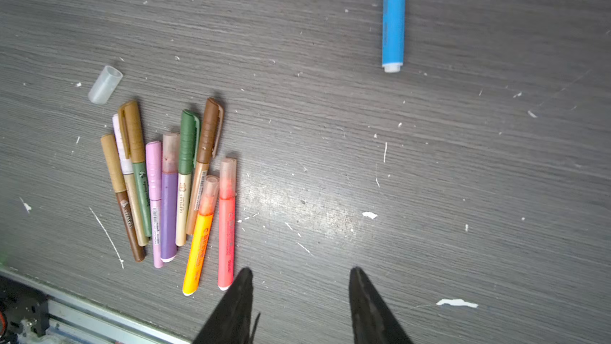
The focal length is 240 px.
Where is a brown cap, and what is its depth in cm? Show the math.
Pixel: (213, 116)
Edges: (203, 163), (216, 101)
Span in pixels = sqrt((216 - 203)^2 + (163 - 101)^2) = 63 px
Physical span: about 5.8 cm
Distance from the camera = focal length * physical span / span in pixels = 240 * 5.8 / 63 = 22.1 cm
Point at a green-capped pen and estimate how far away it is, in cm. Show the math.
Pixel: (189, 134)
Edges: (180, 246), (191, 112)
Span in pixels = sqrt((191 - 180)^2 + (246 - 112)^2) = 134 px
Physical span: about 13.7 cm
Distance from the camera = focal length * physical span / span in pixels = 240 * 13.7 / 134 = 24.5 cm
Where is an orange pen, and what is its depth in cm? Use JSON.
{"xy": [211, 186], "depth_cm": 23.6}
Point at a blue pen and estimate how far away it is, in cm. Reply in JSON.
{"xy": [395, 57], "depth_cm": 18.2}
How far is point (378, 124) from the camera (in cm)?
20.6
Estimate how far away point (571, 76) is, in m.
0.17
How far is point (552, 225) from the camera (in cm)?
19.4
